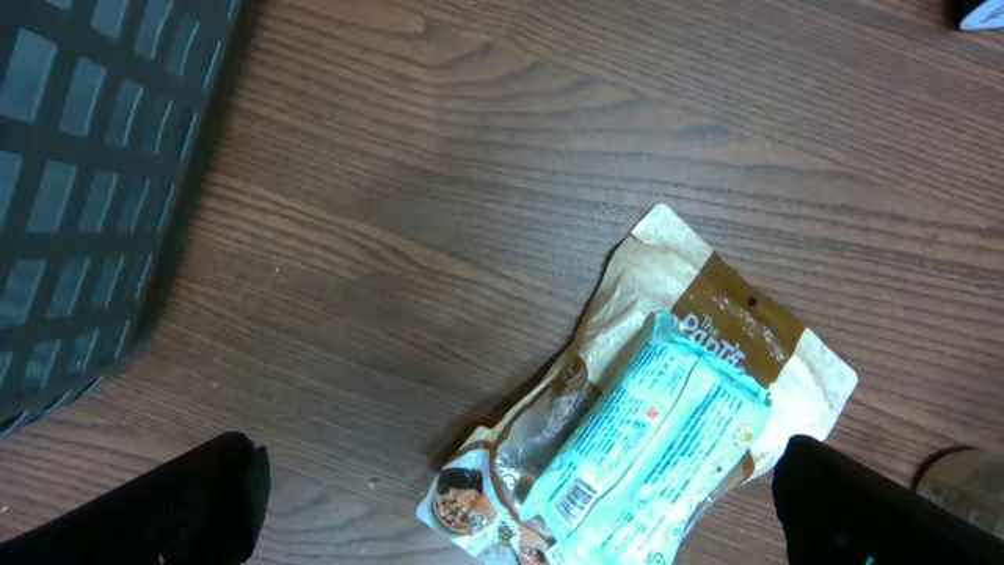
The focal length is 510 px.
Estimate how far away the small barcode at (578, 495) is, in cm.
26.7
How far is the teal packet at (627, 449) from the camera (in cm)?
24.5
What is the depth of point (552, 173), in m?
0.296
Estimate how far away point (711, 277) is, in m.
0.289
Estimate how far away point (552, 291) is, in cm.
30.0
